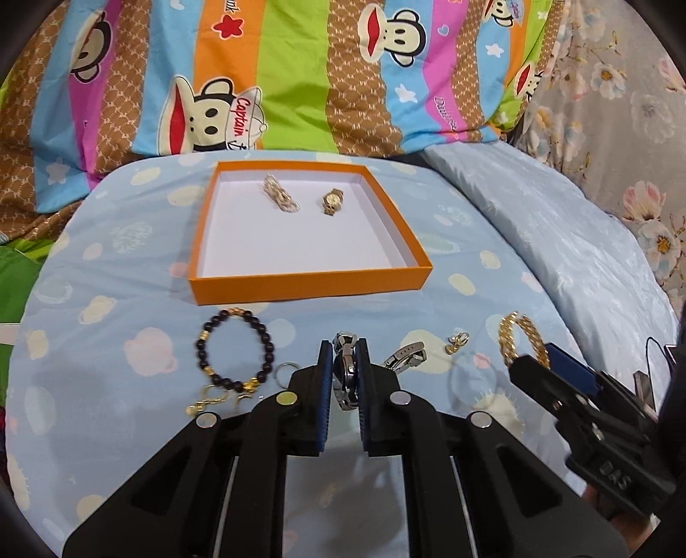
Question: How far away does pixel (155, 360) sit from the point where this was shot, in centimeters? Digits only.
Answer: 15.3

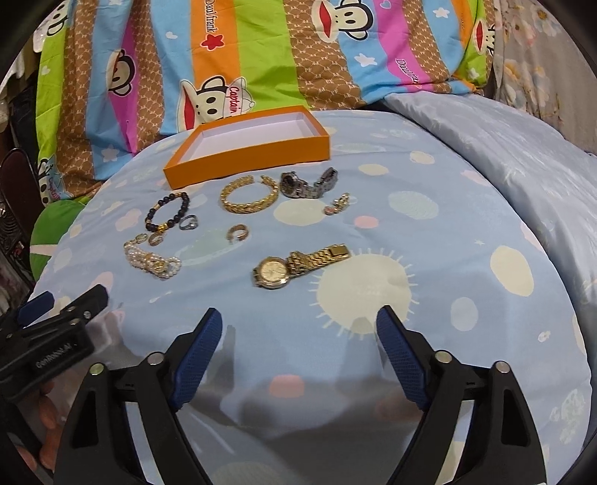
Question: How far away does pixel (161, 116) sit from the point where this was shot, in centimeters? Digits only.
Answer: 49.3

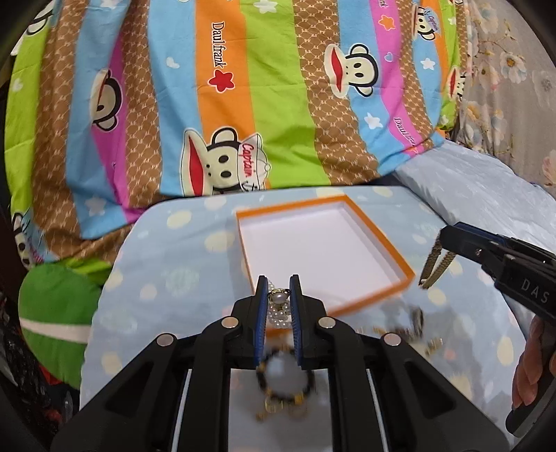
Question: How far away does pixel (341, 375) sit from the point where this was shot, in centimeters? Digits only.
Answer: 4.7

